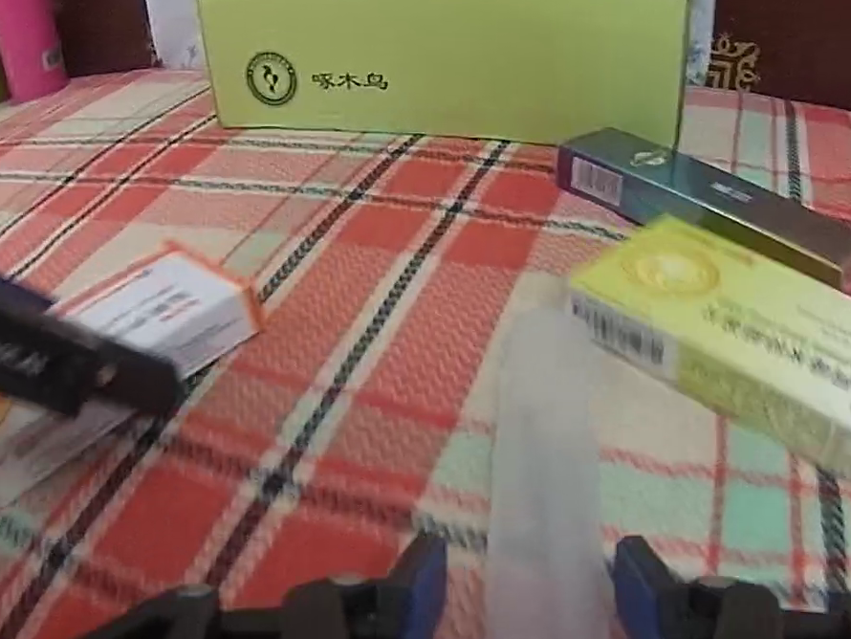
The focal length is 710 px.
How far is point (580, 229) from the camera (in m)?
0.302
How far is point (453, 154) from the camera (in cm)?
35.4
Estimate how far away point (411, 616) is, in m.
0.096
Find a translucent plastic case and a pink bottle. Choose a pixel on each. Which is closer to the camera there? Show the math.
Translucent plastic case: pixel (545, 483), depth ≈ 17.4 cm
Pink bottle: pixel (17, 7), depth ≈ 47.4 cm
Depths: 17.4 < 47.4
Closer to the camera: translucent plastic case
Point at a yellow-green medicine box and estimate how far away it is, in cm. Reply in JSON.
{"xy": [754, 341], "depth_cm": 21.4}
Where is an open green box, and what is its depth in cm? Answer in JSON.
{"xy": [449, 54], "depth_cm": 34.0}
